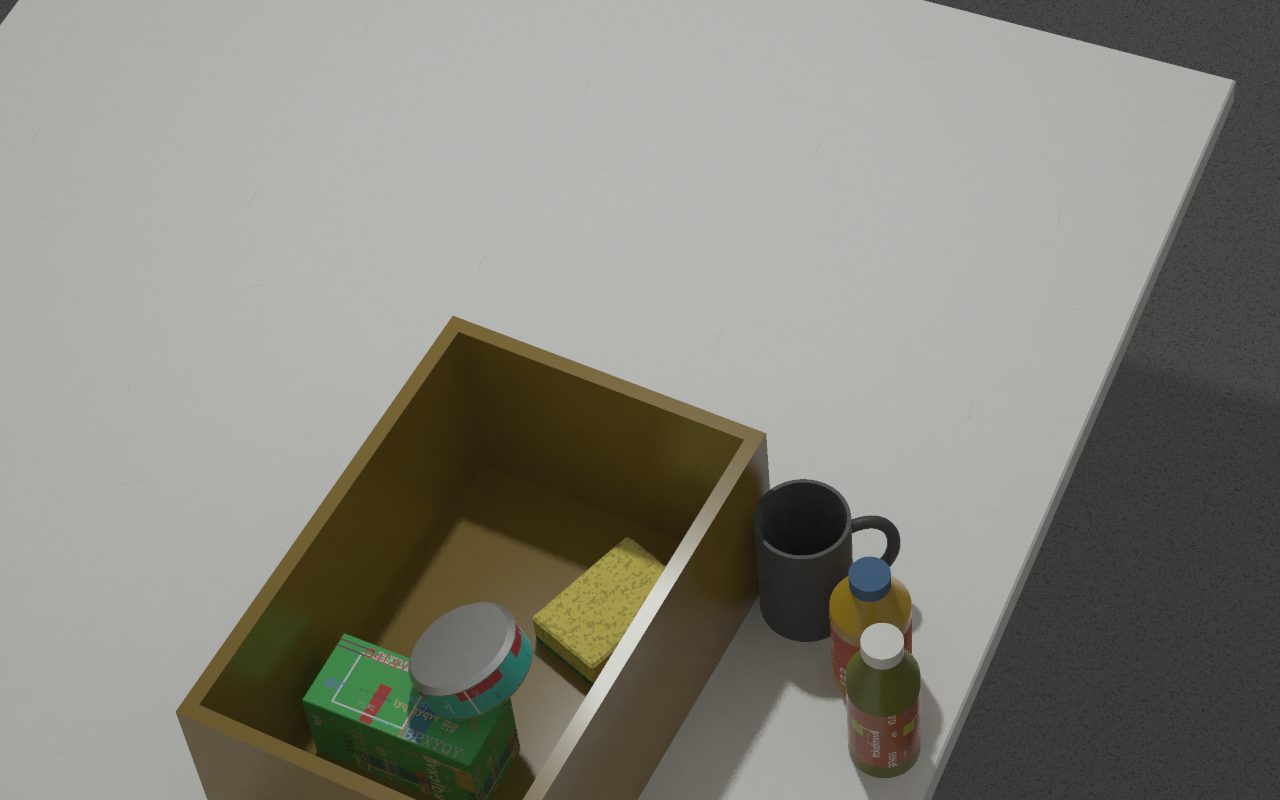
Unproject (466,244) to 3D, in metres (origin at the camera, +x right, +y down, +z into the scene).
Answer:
(-0.144, -0.129, 2.589)

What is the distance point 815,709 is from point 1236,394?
3.534 feet

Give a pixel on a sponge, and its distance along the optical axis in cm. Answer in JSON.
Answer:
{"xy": [598, 609], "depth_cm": 232.0}

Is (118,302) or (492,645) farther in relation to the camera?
(118,302)

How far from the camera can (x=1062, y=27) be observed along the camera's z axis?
3556mm

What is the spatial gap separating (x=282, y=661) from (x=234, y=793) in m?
0.10

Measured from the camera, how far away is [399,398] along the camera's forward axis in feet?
7.48

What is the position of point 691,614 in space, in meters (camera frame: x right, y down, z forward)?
(0.037, 0.152, 2.223)

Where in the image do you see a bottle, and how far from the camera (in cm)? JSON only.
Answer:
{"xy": [883, 704], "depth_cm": 217.5}

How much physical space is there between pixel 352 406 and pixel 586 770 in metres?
0.48

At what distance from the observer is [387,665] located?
2254 millimetres

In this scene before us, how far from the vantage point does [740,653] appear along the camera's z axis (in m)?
2.33

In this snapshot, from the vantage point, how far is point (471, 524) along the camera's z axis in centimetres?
241.2

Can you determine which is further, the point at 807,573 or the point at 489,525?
the point at 489,525

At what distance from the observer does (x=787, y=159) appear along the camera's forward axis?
2.62 m

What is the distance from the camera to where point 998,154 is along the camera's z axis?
2.61m

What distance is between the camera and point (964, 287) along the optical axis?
2.52 m

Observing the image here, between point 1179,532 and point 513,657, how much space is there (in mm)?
1132
